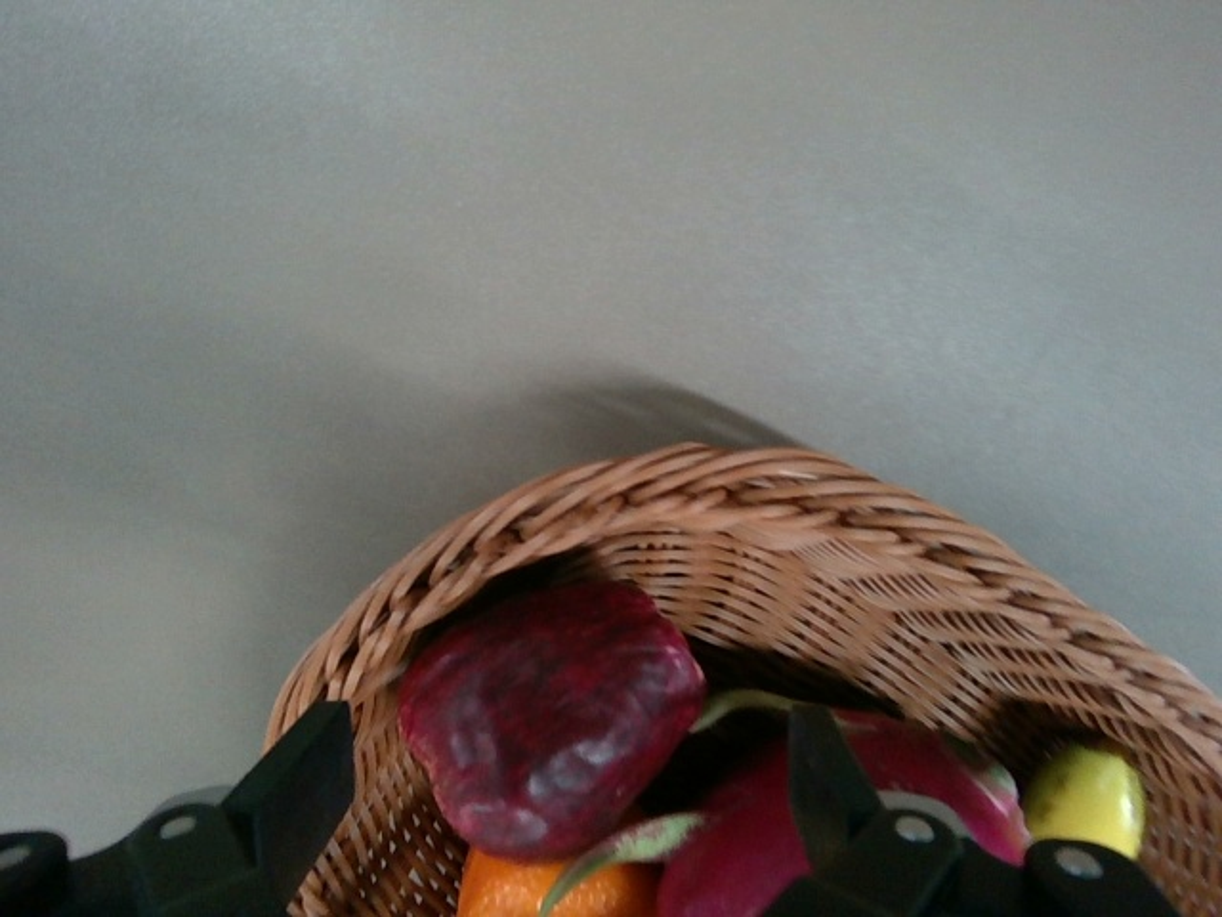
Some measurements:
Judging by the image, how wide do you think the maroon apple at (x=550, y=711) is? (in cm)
7.5 centimeters.
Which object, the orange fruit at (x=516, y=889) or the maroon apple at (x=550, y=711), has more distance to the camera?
The orange fruit.
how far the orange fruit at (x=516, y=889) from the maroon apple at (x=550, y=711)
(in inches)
2.7 inches.
